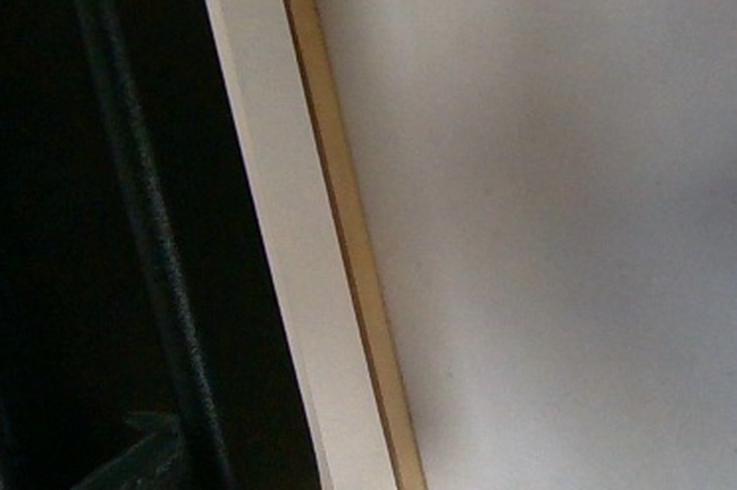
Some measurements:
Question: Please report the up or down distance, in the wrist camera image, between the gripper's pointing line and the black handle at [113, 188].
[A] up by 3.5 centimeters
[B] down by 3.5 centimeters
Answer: A

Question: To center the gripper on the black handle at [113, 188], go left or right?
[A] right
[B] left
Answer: B

